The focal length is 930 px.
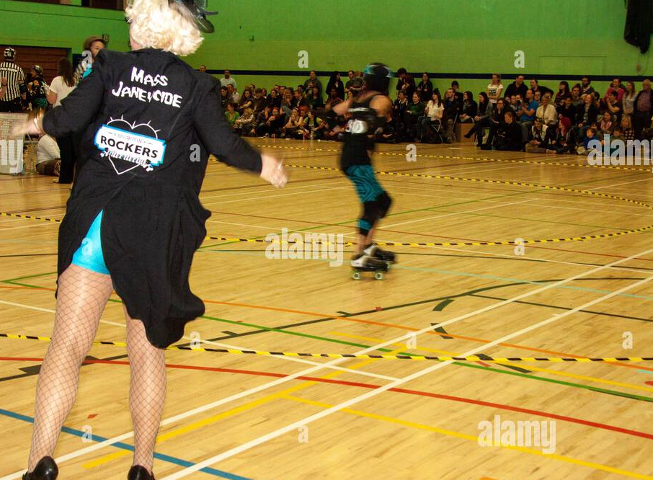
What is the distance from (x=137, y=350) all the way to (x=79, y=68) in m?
8.15

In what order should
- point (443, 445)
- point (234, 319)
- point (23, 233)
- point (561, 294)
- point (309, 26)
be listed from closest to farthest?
point (443, 445) < point (234, 319) < point (561, 294) < point (23, 233) < point (309, 26)

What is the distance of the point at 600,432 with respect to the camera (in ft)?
13.4

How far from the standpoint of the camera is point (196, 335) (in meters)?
5.44

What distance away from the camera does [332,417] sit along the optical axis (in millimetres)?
4181

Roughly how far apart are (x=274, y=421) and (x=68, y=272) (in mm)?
1481

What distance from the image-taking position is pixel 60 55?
95.8 ft

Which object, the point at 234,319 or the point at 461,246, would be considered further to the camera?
the point at 461,246

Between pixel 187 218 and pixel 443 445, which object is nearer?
pixel 187 218

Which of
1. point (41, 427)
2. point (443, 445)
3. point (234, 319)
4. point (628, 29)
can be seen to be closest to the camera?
point (41, 427)

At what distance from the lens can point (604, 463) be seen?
3.74m

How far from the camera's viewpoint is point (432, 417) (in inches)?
166

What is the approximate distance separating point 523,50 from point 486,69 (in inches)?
46.1

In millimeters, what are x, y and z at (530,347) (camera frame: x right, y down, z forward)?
(1198, 635, 5469)

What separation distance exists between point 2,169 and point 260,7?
50.0 feet

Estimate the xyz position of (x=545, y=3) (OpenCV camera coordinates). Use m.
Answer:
(5.37, -5.81, 23.23)

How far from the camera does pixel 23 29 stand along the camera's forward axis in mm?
28081

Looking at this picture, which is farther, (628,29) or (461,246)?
(628,29)

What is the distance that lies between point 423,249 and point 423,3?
58.7ft

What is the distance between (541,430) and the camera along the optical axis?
410 cm

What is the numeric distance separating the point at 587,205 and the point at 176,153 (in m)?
10.1

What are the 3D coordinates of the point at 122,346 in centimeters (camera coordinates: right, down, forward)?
(-115, 60, 519)

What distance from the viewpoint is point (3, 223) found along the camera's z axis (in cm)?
947
